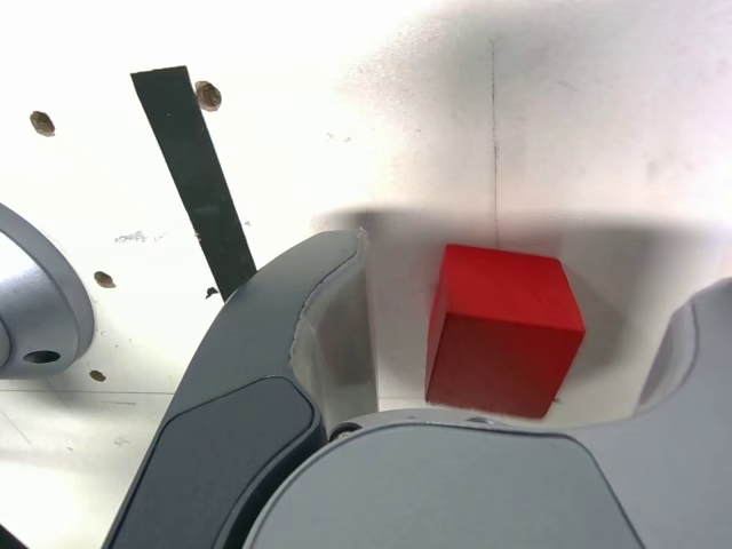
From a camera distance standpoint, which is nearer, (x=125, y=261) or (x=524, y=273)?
(x=524, y=273)

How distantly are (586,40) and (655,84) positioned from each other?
0.91 inches

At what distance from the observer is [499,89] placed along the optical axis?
0.417 ft

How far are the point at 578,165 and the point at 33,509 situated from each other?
1.454 ft

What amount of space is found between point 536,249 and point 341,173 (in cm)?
7.2

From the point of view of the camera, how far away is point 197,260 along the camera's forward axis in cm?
17.8

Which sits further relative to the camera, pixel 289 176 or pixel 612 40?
pixel 289 176

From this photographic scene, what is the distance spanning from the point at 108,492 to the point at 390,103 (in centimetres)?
32.7

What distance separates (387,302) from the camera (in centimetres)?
17.6

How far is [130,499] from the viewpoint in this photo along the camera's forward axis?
0.061m

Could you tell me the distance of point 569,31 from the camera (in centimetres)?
11.7

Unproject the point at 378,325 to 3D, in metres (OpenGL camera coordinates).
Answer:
(0.006, -0.021, -0.184)

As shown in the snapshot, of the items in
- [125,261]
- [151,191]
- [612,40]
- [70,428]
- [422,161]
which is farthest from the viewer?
[70,428]

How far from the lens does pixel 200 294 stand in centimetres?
18.8

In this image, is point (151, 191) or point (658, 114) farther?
point (151, 191)

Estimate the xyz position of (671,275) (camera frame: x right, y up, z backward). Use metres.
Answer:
(0.106, 0.000, -0.151)

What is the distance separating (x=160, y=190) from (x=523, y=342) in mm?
134

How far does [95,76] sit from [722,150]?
0.629 feet

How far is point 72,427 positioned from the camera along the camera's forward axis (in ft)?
0.872

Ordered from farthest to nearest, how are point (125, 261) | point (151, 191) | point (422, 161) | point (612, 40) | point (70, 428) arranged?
point (70, 428) → point (125, 261) → point (151, 191) → point (422, 161) → point (612, 40)

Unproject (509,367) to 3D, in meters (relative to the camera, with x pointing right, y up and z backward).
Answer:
(0.043, -0.027, -0.130)

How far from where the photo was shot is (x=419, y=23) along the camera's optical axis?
12.1 cm

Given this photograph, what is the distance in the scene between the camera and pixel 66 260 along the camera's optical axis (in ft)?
0.616
